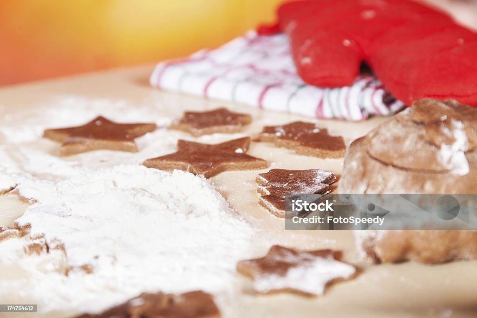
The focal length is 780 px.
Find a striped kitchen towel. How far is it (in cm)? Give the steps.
Location: (270, 81)
Endpoints: (159, 64), (401, 105)
Apparent span = sqrt((401 - 159)^2 + (105 - 64)^2) = 245 px
Actual span: about 21.1 cm
Distance = focal length * actual span / apparent span = 780 * 21.1 / 245 = 67.2 cm
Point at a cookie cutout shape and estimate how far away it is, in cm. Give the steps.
Location: (208, 158)
Endpoints: (142, 163), (263, 159)
Apparent span = sqrt((263 - 142)^2 + (163 - 159)^2) = 121 px
Actual span: about 7.8 cm
Distance = focal length * actual span / apparent span = 780 * 7.8 / 121 = 50.3 cm
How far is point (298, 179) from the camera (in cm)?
46.9
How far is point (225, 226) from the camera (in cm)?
42.6
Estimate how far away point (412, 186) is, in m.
0.39
